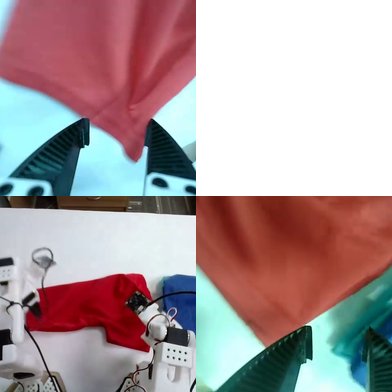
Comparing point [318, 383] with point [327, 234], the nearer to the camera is point [327, 234].
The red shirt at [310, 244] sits 15.9 centimetres from the camera.
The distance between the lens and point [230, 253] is 15.3 centimetres.
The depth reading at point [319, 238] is 15.9 centimetres.
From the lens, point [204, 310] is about 16.3 centimetres away.
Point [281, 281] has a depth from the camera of 16.2 centimetres.
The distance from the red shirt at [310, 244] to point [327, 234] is 1.3 centimetres.
